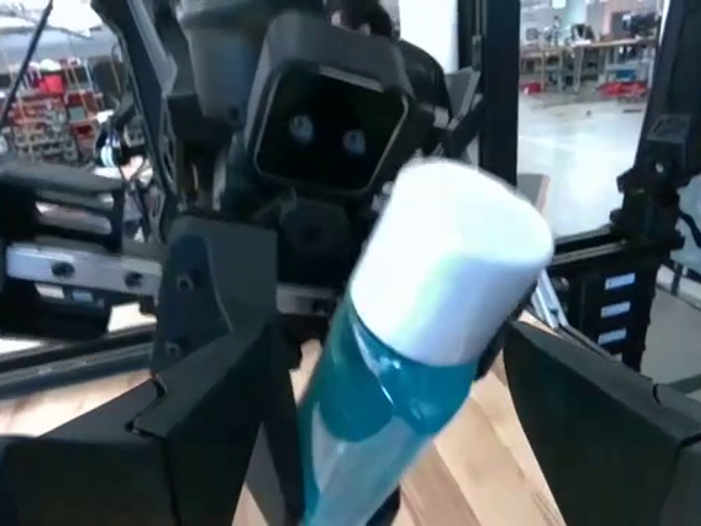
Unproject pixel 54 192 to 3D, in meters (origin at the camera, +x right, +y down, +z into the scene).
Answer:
(-0.082, -0.020, 0.130)

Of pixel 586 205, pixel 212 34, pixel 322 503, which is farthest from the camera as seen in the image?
pixel 586 205

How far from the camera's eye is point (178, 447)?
0.06 metres

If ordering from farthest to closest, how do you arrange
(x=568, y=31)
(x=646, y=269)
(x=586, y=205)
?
(x=568, y=31), (x=586, y=205), (x=646, y=269)

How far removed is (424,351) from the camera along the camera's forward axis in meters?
0.07

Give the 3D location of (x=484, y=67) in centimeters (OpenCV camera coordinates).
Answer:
(14.7, -21.4, 52.0)

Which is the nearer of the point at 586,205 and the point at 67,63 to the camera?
the point at 586,205

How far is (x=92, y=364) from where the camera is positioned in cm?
51.4

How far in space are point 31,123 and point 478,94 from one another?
4.22 m

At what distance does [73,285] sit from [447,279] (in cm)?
13.7

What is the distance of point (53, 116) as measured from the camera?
3.70 meters

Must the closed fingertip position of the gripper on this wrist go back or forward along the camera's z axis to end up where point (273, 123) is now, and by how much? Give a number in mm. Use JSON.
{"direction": "forward", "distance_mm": 33}

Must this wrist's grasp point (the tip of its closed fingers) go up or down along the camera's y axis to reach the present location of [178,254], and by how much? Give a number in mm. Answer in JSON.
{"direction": "up", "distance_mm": 22}

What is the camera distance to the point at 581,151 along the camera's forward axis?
146.81 inches

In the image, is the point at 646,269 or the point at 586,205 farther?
the point at 586,205

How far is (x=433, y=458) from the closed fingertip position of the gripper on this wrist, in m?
0.29

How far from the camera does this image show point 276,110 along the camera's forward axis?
0.458ft

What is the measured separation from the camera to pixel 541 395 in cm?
9.0

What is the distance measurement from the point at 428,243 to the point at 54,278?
0.414 ft

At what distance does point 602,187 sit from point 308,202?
327.8 cm

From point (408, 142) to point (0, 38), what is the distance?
5102 millimetres

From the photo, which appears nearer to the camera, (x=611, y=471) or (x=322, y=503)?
(x=611, y=471)

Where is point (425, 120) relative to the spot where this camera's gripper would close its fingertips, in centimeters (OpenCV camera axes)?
(1.6, -6.7, 4.6)

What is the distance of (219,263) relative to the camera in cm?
12.8

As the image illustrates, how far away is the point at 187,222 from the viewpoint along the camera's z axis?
13.0 centimetres

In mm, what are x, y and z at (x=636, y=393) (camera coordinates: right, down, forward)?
(43, 20, 70)

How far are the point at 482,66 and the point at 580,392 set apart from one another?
1.680 ft
